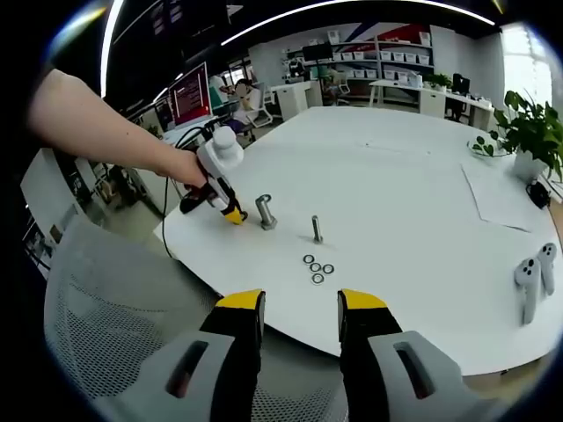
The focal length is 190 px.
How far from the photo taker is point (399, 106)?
11.540ft

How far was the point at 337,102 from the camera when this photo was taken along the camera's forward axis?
387.8cm

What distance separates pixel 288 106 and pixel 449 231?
12.001 feet

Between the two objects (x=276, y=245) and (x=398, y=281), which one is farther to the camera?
(x=276, y=245)

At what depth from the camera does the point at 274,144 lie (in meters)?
0.709

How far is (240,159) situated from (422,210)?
36.7cm

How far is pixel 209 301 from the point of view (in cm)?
27.6

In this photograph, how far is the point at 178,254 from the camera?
36.4 centimetres

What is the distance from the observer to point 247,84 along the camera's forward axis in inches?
82.76

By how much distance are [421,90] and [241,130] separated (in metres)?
2.668

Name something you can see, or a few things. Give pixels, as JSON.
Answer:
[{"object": "mesh chair", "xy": [114, 343]}, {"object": "potted plant", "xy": [521, 132]}]

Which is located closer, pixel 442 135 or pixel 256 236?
pixel 256 236

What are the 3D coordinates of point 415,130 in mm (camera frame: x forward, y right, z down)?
(617, 521, -341)

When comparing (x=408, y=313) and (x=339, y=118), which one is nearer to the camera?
(x=408, y=313)

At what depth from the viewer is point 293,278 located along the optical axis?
27.9 centimetres

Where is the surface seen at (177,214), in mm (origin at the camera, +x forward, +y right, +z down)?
(493, -359, 12)

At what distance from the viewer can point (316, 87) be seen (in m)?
3.396

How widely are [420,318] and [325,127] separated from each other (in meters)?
0.766
